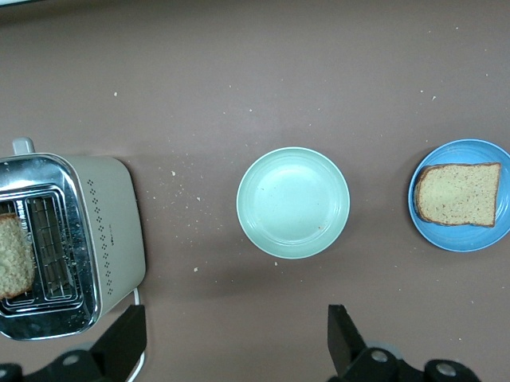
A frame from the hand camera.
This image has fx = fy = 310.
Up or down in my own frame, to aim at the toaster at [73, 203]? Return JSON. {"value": "up"}
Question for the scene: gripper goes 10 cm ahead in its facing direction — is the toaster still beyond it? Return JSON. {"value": true}
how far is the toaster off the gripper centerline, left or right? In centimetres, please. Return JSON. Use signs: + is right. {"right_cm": -22.8}
